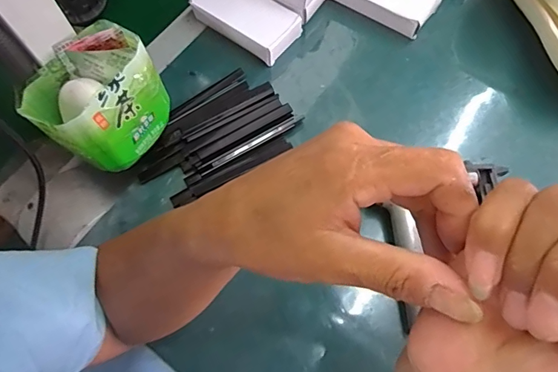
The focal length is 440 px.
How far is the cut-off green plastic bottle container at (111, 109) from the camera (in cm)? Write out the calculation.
Opposite edges: (55, 47), (162, 132)
Actual size ~ 12.4 cm
Size in the image = sqrt((162 - 55)**2 + (132 - 47)**2) = 137 px
Distance = focal length * actual size / size in the image = 440 * 12.4 / 137 = 39.8 cm
